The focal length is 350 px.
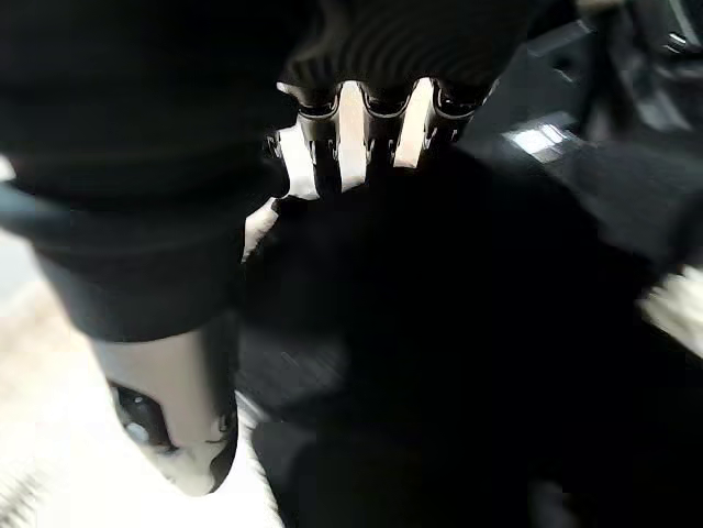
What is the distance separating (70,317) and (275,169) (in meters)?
0.044

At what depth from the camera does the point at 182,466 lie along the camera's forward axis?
0.284 feet

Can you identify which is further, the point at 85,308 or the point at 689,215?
the point at 689,215

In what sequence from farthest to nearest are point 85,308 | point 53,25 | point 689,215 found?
point 689,215, point 85,308, point 53,25

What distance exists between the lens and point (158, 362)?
0.224ft

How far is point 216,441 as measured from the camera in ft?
0.286

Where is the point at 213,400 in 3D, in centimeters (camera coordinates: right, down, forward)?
(-2.8, 2.8, 8.0)

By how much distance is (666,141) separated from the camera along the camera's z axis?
15.2 cm

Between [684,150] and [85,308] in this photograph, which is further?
[684,150]

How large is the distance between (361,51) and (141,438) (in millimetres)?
92

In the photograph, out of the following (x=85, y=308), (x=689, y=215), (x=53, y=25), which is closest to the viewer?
(x=53, y=25)

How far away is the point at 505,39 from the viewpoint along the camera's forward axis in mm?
64

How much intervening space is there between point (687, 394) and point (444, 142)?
4.49 inches

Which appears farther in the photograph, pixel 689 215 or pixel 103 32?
pixel 689 215

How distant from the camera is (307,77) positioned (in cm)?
6.7

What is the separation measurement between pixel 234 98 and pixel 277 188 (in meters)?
0.017

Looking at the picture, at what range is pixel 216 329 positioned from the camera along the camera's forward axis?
7.0 centimetres

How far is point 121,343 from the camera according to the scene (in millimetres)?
64

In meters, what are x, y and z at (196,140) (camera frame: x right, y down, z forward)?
(-0.019, -0.019, 0.047)

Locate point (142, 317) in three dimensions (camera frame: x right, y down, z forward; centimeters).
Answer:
(-3.4, 0.6, 6.1)

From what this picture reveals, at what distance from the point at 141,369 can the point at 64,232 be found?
3.2 cm

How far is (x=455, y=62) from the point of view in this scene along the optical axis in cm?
6.8
